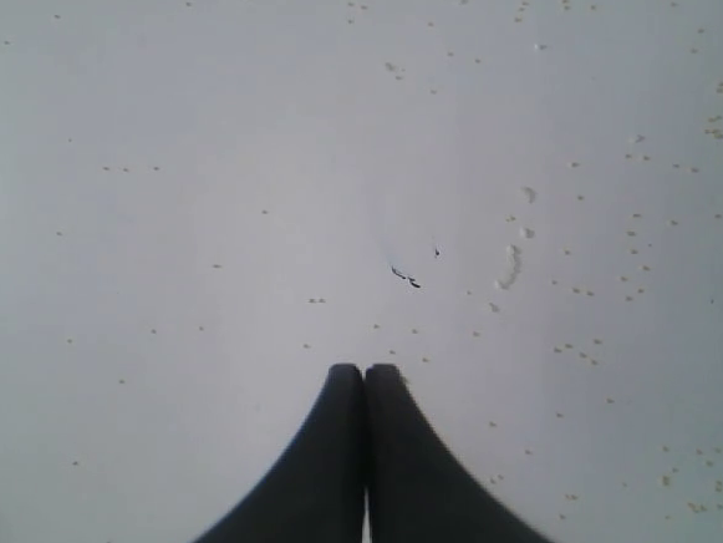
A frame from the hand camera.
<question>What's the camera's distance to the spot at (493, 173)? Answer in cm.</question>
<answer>Maybe 25.0cm.</answer>
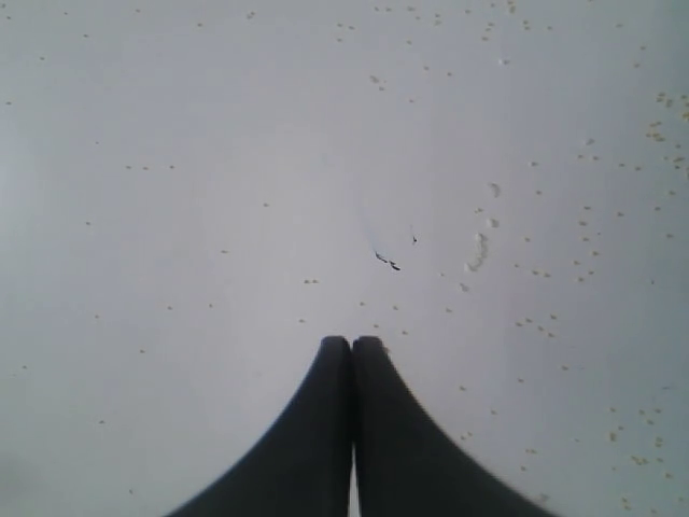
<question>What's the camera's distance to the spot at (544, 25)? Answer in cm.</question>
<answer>Maybe 24.5cm.</answer>
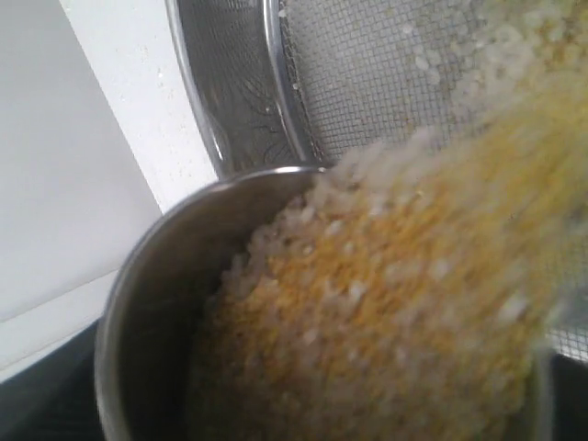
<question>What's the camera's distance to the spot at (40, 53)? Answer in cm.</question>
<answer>Maybe 84.4cm.</answer>
